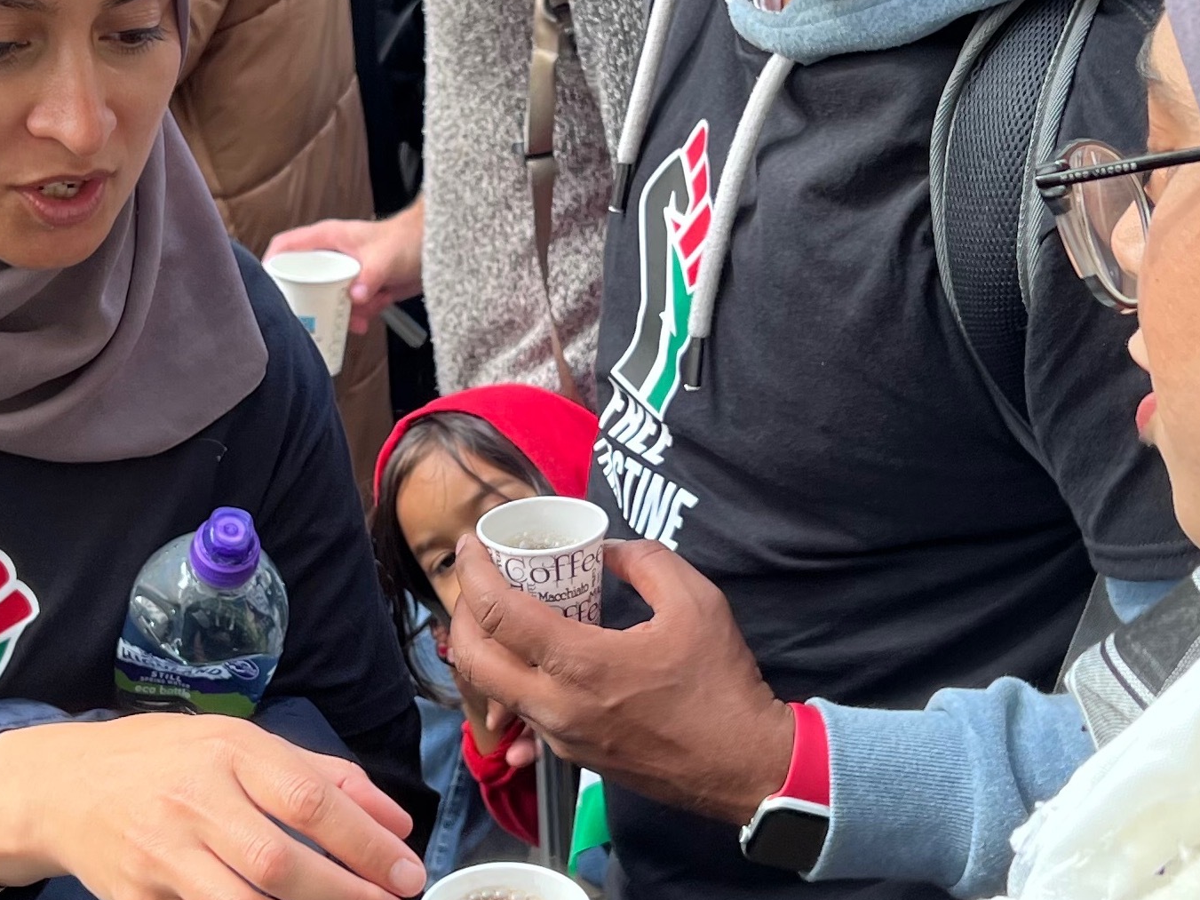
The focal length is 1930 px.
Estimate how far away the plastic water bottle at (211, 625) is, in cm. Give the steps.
Edges: (223, 507), (223, 715)
True span ≈ 20.8 cm
Span in pixels = 715 − 507 = 208 px
Distance = focal length × true span / span in pixels = 1930 × 20.8 / 208 = 193.0 cm
